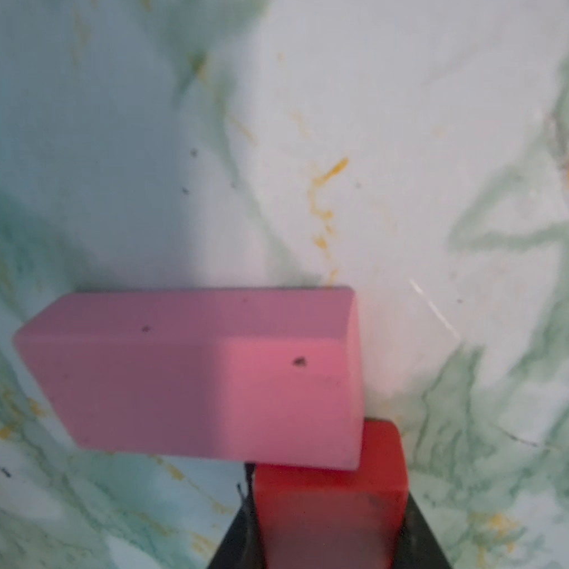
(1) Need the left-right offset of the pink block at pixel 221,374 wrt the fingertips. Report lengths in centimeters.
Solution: 1.7 cm to the left
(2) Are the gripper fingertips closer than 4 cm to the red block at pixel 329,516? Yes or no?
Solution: yes
